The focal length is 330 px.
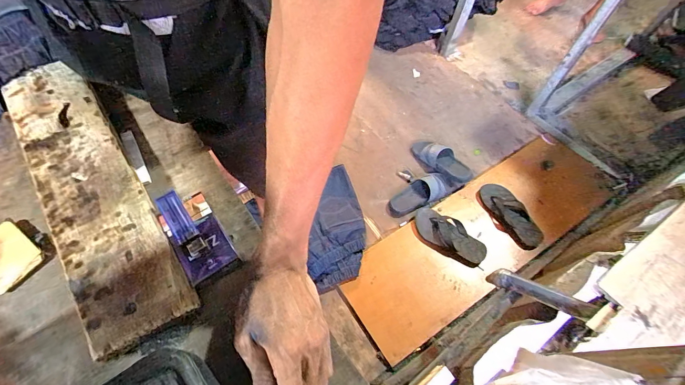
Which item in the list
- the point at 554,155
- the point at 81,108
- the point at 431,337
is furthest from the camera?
the point at 554,155

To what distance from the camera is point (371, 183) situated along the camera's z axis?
4.771 feet

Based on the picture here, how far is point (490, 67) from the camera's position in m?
1.858

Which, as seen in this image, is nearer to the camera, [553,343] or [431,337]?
[553,343]

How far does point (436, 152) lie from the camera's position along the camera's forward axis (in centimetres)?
148.2

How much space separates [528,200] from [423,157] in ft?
1.559

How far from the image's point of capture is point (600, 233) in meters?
1.034

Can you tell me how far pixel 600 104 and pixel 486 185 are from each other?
115.2cm

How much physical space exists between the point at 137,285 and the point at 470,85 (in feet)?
6.131

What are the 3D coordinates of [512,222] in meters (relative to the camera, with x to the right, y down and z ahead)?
(0.662, 0.118, 1.305)

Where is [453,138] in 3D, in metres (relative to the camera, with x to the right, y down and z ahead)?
(0.533, -0.261, 1.607)

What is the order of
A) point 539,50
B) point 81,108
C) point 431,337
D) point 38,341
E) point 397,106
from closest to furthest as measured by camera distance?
point 38,341
point 81,108
point 431,337
point 397,106
point 539,50

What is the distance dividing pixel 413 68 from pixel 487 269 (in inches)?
45.65

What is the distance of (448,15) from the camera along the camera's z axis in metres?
1.760

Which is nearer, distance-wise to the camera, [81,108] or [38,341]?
[38,341]

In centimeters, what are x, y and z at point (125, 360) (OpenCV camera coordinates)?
(-20.9, 16.2, 32.2)

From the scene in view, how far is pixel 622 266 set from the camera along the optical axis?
744 millimetres

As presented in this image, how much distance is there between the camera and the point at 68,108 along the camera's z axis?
1.403 feet

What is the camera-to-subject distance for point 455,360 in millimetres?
768

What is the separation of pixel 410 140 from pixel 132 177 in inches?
51.85

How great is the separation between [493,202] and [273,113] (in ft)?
4.139

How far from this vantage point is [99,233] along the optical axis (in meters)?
0.353

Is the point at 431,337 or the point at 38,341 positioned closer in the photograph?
the point at 38,341
